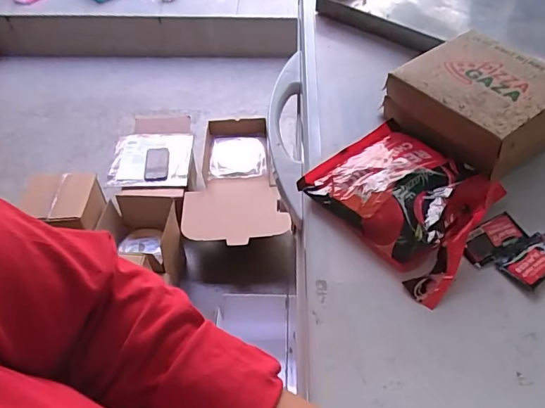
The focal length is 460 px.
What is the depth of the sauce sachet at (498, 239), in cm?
44.5
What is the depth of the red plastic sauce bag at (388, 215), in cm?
47.4
